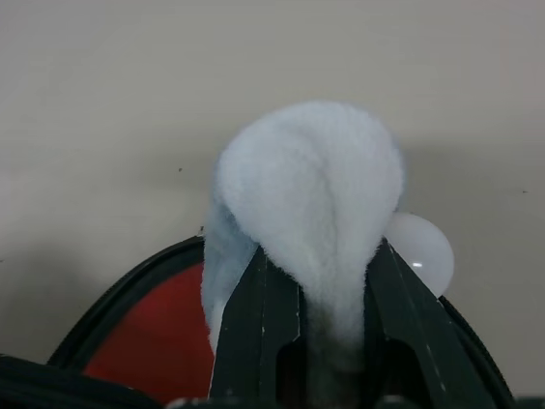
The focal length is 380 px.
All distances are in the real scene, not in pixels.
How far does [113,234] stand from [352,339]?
15.8 cm

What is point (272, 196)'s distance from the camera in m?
0.07

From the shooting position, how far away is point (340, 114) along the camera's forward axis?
77mm

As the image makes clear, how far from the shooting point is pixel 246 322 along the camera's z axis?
2.42 inches

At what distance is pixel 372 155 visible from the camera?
0.07m

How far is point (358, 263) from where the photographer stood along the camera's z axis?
6.8 cm

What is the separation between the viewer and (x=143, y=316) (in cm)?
13.9

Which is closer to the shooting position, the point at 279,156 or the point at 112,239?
the point at 279,156

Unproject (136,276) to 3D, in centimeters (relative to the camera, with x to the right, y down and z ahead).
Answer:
(-5.3, 2.8, 14.8)

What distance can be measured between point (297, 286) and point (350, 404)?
0.02 meters

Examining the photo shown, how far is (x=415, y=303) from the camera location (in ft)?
0.21

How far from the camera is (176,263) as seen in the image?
0.484ft

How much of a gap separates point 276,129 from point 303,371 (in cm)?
4.5

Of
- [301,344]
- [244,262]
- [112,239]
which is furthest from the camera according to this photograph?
[112,239]

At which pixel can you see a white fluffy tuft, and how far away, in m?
(309,190), 0.068 m

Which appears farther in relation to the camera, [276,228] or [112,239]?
[112,239]

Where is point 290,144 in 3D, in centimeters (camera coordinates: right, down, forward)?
(0.3, -1.1, 7.3)
